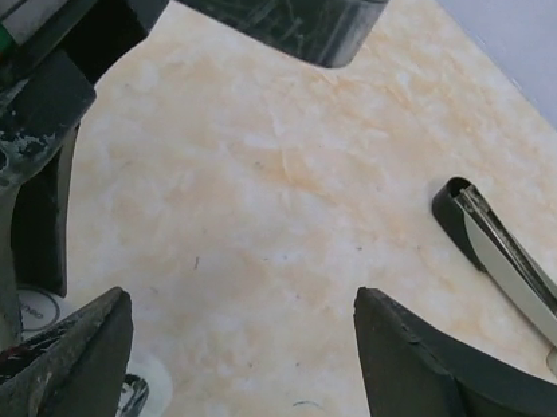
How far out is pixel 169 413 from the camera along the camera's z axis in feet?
0.884

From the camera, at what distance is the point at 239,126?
1.189ft

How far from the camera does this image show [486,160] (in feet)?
1.403

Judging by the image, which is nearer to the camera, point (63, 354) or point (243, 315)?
point (63, 354)

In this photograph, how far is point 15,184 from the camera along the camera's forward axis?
0.256ft

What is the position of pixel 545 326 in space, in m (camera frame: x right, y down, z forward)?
(0.179, 0.079, 0.354)

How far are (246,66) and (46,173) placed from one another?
0.271 m

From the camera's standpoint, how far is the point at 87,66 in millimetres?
115

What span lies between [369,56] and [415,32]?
63 mm

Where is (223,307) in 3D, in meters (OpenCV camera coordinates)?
(-0.032, 0.058, 0.304)

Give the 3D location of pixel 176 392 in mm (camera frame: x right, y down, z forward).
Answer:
(-55, 98, 275)

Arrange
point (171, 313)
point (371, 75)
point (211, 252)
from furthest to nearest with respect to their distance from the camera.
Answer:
point (371, 75) > point (211, 252) > point (171, 313)

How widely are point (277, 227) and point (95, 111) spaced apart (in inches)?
5.37

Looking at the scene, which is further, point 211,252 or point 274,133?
point 274,133

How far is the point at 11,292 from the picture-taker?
13.1 cm

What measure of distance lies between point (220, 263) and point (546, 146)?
31.4 centimetres

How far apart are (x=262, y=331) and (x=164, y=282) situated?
6.4 centimetres

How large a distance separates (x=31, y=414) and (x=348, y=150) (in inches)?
12.90

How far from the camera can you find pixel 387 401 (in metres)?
0.115

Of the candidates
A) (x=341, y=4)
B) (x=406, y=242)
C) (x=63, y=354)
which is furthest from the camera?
(x=406, y=242)

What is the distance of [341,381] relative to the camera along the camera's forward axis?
0.308 metres

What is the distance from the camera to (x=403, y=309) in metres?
0.126

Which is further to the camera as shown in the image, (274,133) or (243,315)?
(274,133)
